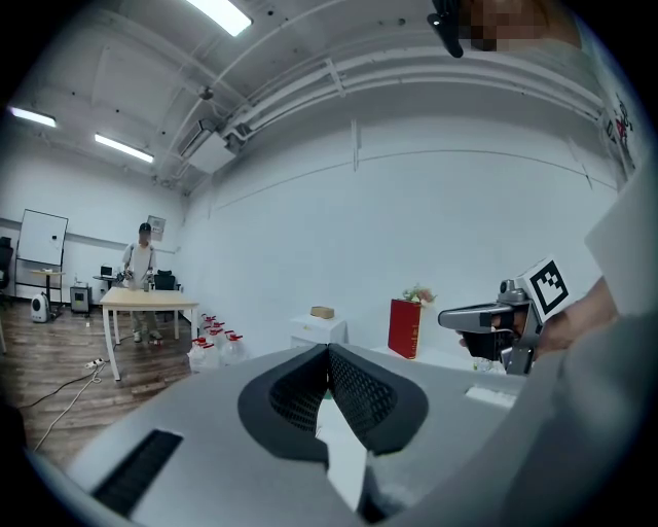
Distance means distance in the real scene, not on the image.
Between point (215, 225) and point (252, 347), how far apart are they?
2.01 meters

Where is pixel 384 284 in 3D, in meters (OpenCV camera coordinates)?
(0.391, 0.142, 1.041)

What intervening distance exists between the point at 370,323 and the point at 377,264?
42.9 centimetres

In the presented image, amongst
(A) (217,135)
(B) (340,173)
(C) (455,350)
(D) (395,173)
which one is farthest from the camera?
(A) (217,135)

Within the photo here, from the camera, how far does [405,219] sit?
1.02 m

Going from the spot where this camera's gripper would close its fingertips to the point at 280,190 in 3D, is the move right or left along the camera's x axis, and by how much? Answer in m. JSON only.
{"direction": "left", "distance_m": 0.542}

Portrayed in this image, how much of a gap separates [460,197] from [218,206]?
10.572ft

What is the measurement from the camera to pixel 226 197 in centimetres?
221.1

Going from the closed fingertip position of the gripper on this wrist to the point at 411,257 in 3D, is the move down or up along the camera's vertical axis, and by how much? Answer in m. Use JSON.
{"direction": "up", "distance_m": 0.097}

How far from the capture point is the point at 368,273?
1.10 m

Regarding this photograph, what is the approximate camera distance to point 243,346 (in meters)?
1.37

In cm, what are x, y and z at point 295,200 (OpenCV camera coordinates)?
(-32.3, -64.7, 149.1)

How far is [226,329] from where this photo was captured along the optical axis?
1786mm

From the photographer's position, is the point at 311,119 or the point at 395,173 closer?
the point at 395,173

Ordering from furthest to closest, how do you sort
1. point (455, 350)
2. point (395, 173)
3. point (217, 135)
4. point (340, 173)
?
point (217, 135) > point (340, 173) > point (395, 173) > point (455, 350)

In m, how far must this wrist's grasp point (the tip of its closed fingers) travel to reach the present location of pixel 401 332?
0.76

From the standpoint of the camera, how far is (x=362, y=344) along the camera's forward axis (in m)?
1.05

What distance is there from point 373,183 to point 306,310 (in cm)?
118.7

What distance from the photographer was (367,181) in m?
1.18

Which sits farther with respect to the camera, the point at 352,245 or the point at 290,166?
the point at 290,166

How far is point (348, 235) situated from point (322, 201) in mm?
426

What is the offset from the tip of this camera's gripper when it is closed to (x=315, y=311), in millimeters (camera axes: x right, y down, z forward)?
(-94, 271, 932)

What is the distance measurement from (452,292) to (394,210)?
698mm

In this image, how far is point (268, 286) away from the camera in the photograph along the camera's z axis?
1.51 metres

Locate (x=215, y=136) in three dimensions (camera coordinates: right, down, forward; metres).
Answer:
(-1.540, -1.758, 1.494)

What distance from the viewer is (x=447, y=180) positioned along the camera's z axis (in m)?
0.91

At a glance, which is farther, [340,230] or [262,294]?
[262,294]
